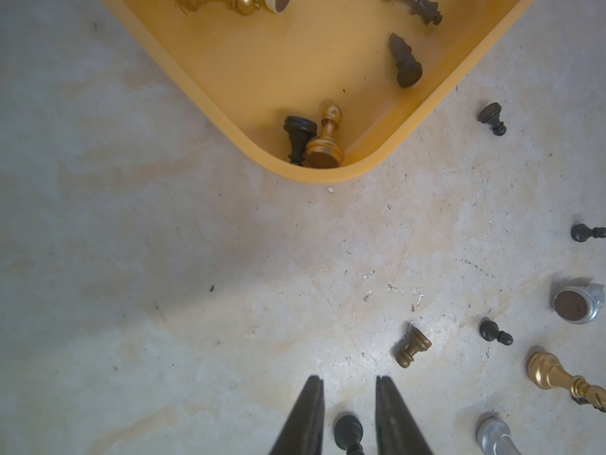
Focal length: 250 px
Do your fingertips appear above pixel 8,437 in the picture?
yes
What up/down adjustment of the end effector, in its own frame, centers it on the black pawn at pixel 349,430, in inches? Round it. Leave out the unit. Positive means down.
4
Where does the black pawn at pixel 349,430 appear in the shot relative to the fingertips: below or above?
below
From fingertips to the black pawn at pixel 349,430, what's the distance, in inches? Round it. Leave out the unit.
4
